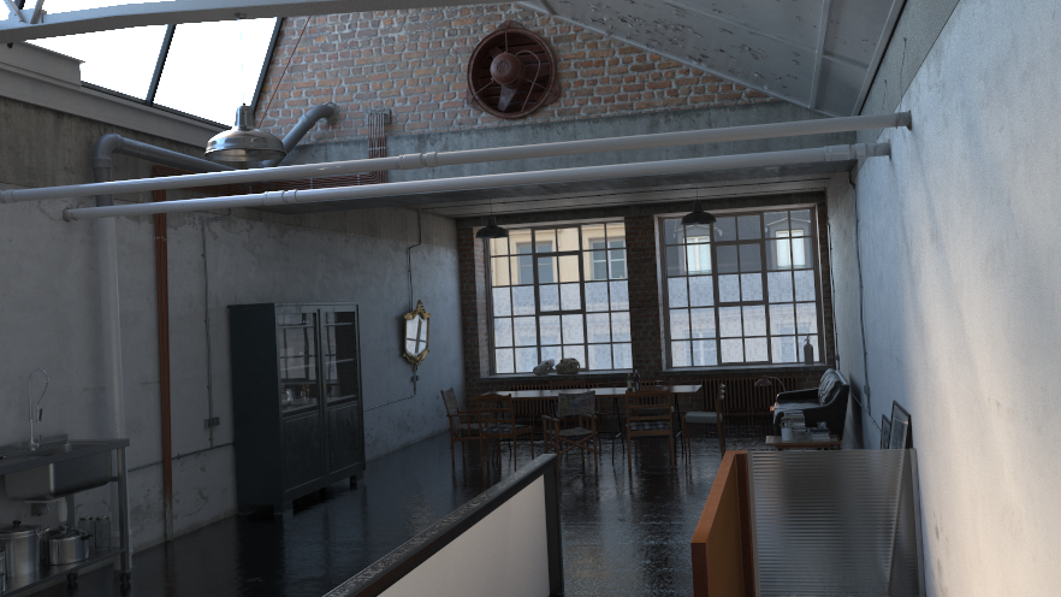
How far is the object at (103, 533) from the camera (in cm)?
876.7
